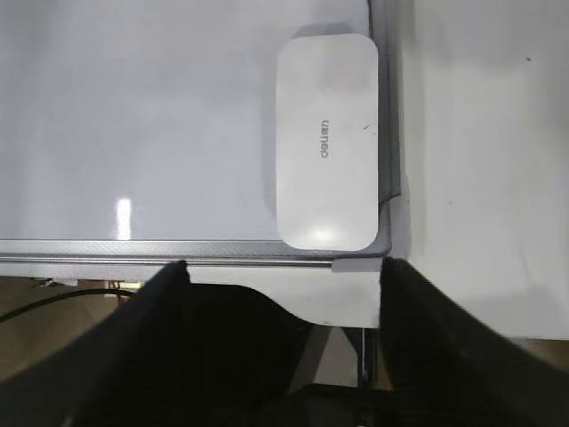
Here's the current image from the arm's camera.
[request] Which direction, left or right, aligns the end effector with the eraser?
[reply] Right.
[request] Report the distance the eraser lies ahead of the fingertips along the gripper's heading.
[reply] 14.3 cm.
